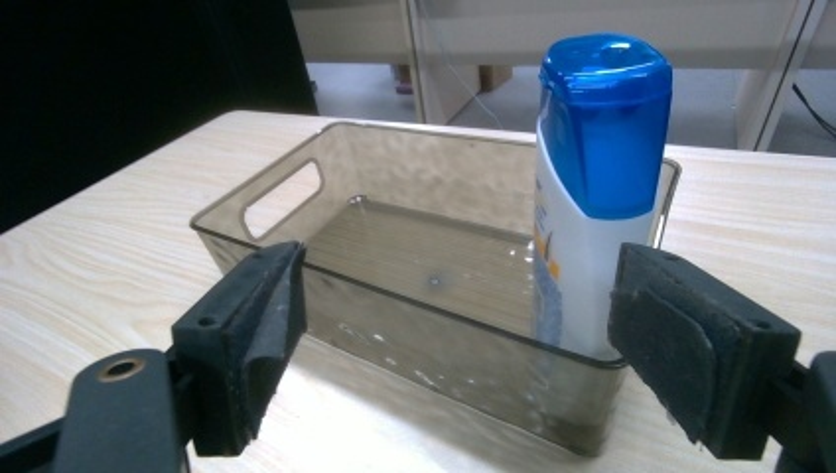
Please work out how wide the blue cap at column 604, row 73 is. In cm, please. 3.4 centimeters
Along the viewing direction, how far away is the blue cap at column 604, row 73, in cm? 11.5 centimeters
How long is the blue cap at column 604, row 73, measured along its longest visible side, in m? 0.058 meters
